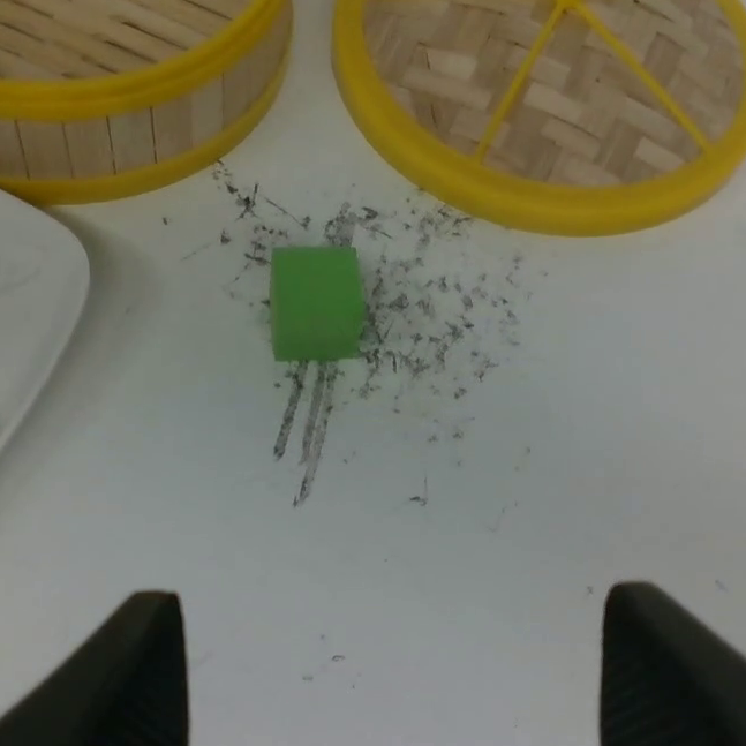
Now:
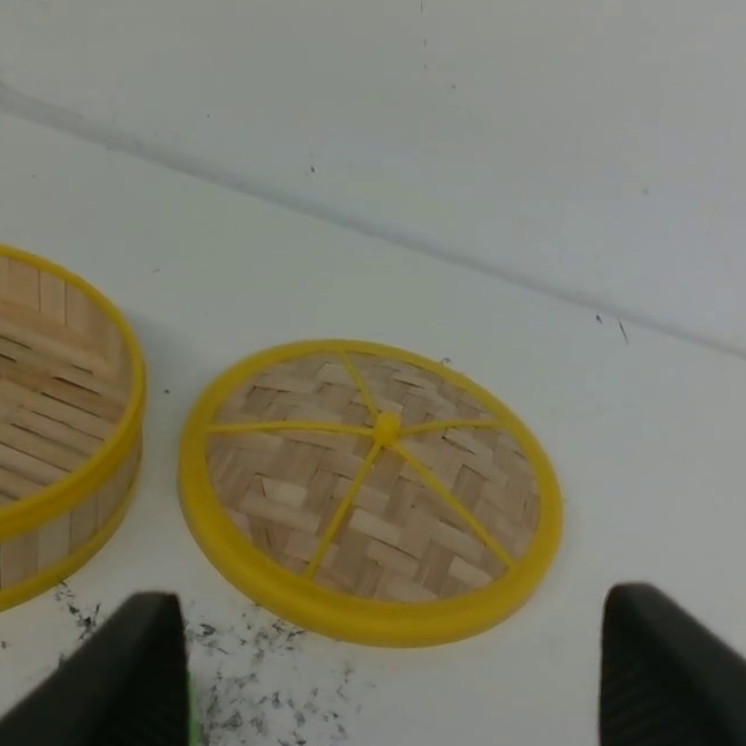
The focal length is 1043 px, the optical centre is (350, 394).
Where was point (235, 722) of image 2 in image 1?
[401, 303]
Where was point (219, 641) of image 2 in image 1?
[382, 225]
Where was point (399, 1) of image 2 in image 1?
out of view
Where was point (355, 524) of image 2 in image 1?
[531, 99]
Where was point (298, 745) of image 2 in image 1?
[465, 328]
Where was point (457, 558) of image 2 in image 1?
[645, 139]
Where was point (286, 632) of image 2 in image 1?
[452, 218]
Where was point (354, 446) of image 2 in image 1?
[532, 10]
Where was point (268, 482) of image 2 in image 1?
[432, 53]
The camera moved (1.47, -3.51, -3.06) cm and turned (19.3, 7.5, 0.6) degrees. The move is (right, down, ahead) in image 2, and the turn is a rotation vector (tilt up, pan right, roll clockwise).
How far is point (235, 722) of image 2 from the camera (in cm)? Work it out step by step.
Same point in image 1: (401, 303)
Lens distortion: small
With the camera's turn undone = (401, 303) rotated by (-19.3, -7.5, -0.6) degrees = (263, 661)
Shift in y = 661 − 722 = -61 px
Pixels from centre = 661 − 394 = 267 px
Depth = (focal length × move down − pixels from centre × move ahead) / shift = (1043 × (-3.51) − 267 × (-3.06)) / (-61) = (-3660.93 − (-817.02)) / (-61) = -2843.91 / (-61) = 46.6 cm
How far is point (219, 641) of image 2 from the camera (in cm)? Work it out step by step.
Same point in image 1: (382, 225)
Lens distortion: small
With the camera's turn undone = (382, 225) rotated by (-19.3, -7.5, -0.6) degrees = (244, 581)
Shift in y = 581 − 641 = -60 px
Pixels from centre = 581 − 394 = 187 px
Depth = (focal length × move down − pixels from centre × move ahead) / shift = (1043 × (-3.51) − 187 × (-3.06)) / (-60) = (-3660.93 − (-572.22)) / (-60) = -3088.71 / (-60) = 51.5 cm
